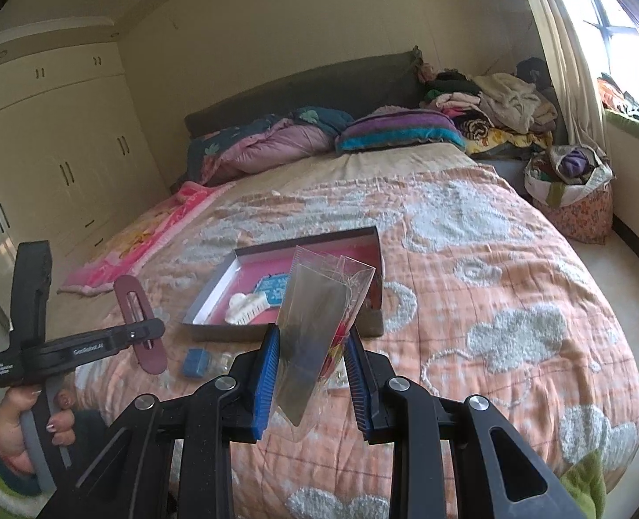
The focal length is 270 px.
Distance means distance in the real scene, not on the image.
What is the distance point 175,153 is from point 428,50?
2678mm

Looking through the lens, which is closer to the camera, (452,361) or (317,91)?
(452,361)

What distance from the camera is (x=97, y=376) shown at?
356 millimetres

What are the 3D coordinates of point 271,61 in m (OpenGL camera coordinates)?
(-0.412, 1.764, -1.894)

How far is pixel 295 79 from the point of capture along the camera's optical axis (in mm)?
1892

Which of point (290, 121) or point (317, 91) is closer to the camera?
point (290, 121)

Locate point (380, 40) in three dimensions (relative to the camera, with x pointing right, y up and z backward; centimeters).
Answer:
(51.5, 181.2, -163.7)

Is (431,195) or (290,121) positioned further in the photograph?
(290,121)

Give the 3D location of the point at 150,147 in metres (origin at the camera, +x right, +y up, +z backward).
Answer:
(-1.939, 1.314, -2.476)

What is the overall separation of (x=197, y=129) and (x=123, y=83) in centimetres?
133.7

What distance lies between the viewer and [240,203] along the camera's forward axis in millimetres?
981

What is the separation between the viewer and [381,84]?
171.8 cm

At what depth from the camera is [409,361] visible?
0.278 meters

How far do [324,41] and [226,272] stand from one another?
2.250 metres

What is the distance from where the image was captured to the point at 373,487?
0.575 ft

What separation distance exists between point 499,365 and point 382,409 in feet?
0.835

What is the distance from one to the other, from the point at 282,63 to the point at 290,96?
403mm

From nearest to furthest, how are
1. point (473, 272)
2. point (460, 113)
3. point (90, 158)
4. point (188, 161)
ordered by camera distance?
point (473, 272) → point (460, 113) → point (188, 161) → point (90, 158)

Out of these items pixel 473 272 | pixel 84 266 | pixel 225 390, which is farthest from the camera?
pixel 84 266

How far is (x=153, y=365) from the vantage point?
0.214m

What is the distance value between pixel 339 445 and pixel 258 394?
20.6cm

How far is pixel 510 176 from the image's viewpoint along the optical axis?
4.177 feet

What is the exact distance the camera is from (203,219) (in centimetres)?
95.7
